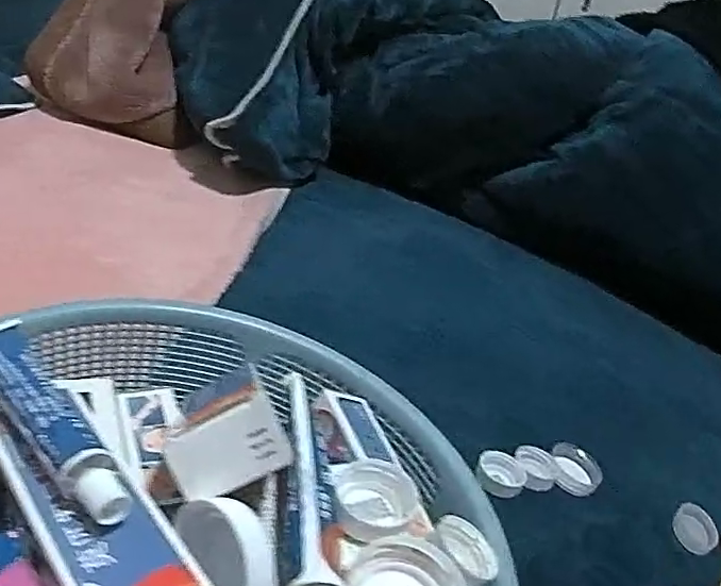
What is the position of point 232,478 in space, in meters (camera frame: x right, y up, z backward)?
(-0.038, -0.056, -0.190)

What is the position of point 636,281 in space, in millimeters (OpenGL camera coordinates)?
(338, 30, -750)

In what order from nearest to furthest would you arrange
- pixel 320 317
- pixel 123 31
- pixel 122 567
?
1. pixel 122 567
2. pixel 320 317
3. pixel 123 31

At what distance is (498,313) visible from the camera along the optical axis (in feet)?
2.027

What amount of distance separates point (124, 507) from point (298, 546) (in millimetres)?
55

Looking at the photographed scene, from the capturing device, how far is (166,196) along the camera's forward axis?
62.6cm

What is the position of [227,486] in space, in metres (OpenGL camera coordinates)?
(-0.040, -0.059, -0.190)

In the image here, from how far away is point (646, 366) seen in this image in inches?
24.93

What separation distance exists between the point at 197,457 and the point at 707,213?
702 millimetres

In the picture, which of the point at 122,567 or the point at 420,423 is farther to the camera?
the point at 420,423

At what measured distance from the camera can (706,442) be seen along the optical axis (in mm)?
548

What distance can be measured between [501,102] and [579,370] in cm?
35.2

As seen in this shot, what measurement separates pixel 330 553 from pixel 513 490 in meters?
0.232

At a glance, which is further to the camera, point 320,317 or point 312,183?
point 312,183

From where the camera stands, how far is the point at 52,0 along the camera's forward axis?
0.924m

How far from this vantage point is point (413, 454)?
0.962ft

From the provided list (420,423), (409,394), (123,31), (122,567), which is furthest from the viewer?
(123,31)

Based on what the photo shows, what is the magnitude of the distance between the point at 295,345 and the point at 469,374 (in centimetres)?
22.6

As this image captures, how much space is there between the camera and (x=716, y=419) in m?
0.594

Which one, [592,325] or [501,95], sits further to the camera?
[501,95]

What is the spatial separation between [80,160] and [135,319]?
43.8 cm

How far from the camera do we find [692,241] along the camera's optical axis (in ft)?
2.307

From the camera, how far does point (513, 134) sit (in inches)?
30.53
